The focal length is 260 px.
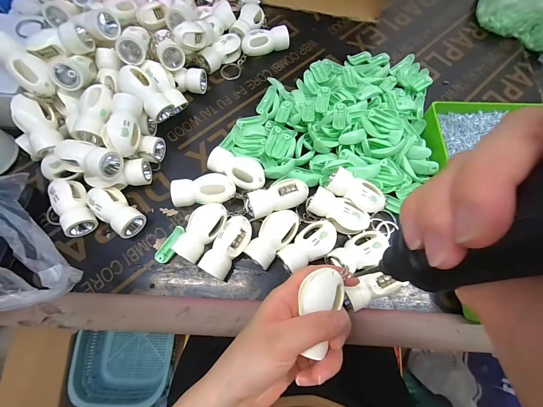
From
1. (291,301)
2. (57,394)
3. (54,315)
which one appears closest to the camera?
(291,301)

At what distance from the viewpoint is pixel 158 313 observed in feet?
0.820

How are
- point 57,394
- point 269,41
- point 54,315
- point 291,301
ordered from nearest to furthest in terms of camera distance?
point 291,301, point 54,315, point 269,41, point 57,394

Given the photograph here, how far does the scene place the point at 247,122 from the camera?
0.339 m

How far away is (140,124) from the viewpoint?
0.302 meters

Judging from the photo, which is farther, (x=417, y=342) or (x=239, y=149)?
(x=239, y=149)

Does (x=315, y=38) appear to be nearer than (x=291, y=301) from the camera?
No

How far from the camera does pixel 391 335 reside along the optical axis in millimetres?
241

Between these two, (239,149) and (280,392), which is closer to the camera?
(280,392)

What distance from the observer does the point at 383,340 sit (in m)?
0.243

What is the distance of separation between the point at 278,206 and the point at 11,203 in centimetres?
24.2

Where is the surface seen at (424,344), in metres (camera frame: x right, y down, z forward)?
(0.132, 0.122, 0.227)

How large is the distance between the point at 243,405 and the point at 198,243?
14.1 centimetres

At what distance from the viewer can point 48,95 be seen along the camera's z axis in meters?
0.282

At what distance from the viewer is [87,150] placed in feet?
0.851

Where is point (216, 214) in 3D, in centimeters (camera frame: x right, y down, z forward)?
(-5.8, 1.2, 27.5)

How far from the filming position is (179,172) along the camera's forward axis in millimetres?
319

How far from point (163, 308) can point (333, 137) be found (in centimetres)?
25.7

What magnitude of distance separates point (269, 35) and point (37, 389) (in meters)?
0.936

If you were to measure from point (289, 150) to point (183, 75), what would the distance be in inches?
6.70

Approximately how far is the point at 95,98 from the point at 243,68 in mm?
194

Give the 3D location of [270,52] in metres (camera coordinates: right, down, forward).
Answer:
(-0.001, -0.220, 0.383)

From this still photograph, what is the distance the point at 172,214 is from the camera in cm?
30.0
